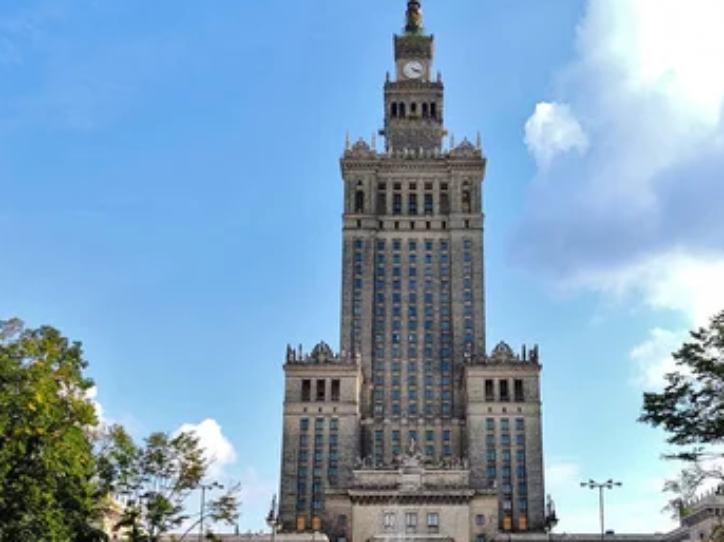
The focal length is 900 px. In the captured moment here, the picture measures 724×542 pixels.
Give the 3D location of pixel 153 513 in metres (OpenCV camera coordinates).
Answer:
(-10.69, 12.52, 46.30)

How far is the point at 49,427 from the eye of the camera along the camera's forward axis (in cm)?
4069

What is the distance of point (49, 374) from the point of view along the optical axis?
41.3 metres

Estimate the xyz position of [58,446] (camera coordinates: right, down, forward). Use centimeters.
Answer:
(-1350, 788, 4082)

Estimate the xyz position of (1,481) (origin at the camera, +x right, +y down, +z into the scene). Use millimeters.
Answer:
(-15182, 8978, 38690)

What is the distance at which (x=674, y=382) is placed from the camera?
153 ft

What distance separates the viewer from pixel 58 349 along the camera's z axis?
4339 centimetres

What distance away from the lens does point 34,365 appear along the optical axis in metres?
40.7

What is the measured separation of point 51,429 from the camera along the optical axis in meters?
40.9

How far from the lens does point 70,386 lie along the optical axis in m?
43.4

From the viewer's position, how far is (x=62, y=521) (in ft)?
136

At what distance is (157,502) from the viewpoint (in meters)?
46.6

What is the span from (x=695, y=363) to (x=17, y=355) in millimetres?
33290
